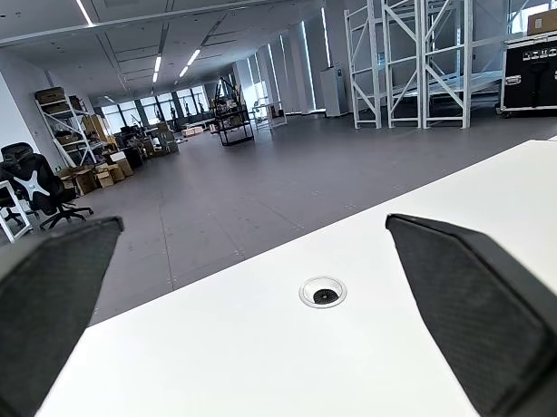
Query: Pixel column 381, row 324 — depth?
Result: 31 cm
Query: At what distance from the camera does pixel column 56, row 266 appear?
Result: 6 cm
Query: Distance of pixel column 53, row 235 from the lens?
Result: 7 cm
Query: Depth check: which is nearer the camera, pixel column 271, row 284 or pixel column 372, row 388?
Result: pixel column 372, row 388
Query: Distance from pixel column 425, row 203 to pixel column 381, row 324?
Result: 33 cm
